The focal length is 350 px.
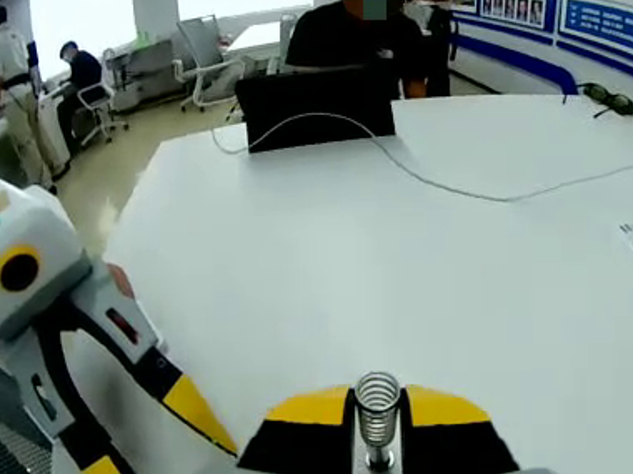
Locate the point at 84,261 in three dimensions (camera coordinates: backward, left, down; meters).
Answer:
(-0.169, 0.135, 0.015)

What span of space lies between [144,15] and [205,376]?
15.853 feet

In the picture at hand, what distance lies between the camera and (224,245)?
349mm

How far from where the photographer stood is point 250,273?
31.4cm

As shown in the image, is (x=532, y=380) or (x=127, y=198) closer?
(x=532, y=380)

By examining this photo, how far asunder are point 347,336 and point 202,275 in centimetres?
15.3

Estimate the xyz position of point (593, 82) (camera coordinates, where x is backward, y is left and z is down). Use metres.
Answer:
(-1.656, -1.843, -1.069)

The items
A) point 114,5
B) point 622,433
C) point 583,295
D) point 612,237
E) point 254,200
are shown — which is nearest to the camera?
point 622,433

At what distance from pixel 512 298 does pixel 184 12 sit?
4.696 metres

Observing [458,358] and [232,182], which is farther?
[232,182]

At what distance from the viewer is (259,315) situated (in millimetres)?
273

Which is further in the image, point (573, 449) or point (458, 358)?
point (458, 358)

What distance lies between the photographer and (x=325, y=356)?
0.236 metres

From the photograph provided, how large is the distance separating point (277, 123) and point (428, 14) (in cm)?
204.0

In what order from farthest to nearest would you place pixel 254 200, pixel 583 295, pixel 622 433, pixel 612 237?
pixel 254 200
pixel 612 237
pixel 583 295
pixel 622 433

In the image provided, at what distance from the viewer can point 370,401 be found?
114 millimetres

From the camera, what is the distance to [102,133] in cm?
356.2

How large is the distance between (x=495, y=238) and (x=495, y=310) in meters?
0.092

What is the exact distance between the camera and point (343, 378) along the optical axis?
8.68 inches

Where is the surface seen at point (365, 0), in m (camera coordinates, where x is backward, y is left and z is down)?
(-0.653, -0.088, -0.530)

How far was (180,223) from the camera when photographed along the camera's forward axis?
39.2 centimetres

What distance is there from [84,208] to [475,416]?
2761mm

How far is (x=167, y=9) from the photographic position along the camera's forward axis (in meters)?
3.442
